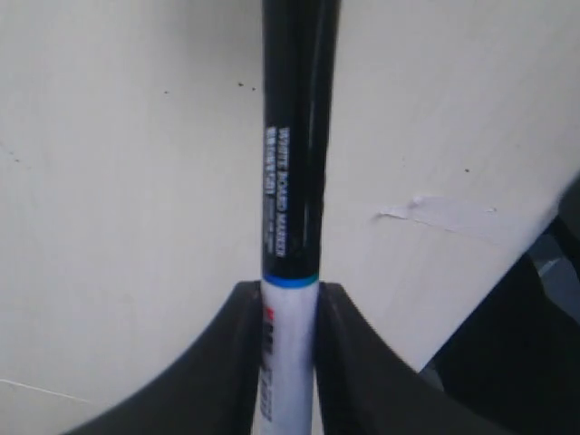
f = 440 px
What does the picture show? A whiteboard marker with a black upper part and a white lower part is seen close up between dark gripper fingers, above a pale, marked surface.
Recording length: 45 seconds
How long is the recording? 45 seconds
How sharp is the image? Rather soft and slightly blurry
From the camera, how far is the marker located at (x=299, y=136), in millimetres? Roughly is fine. 90 mm
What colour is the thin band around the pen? Blue
